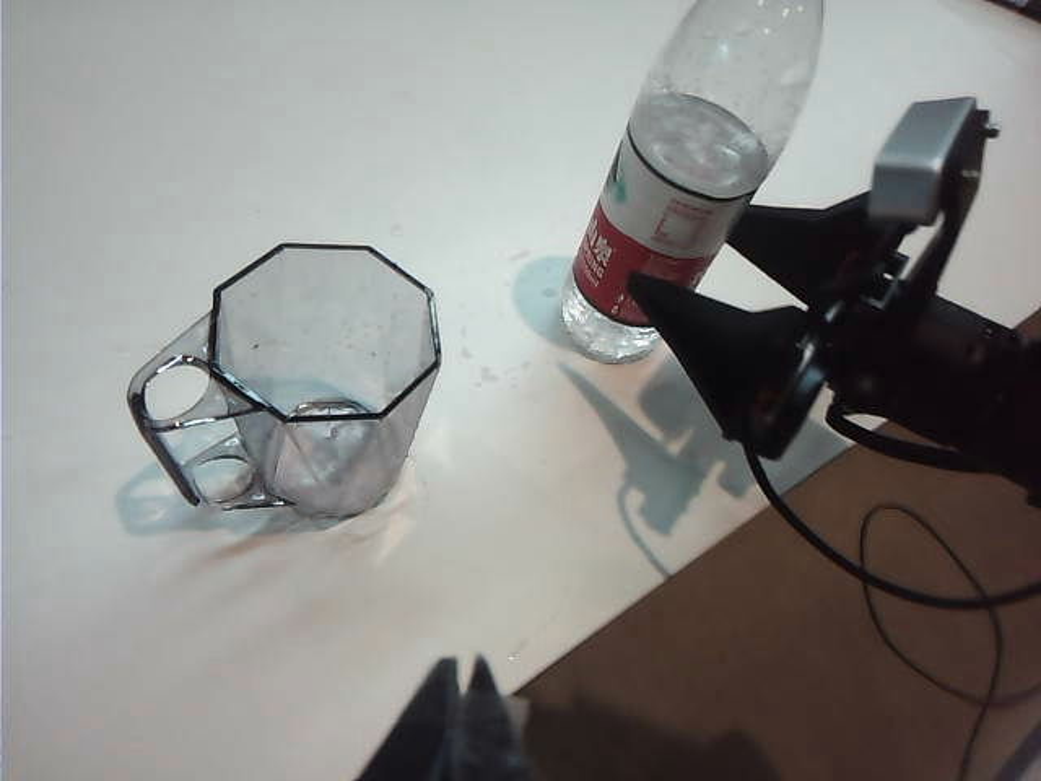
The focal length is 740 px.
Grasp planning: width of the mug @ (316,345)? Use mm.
94mm.
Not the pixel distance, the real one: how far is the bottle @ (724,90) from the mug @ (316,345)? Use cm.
20.1cm.
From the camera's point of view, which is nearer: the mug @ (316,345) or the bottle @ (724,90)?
The bottle.
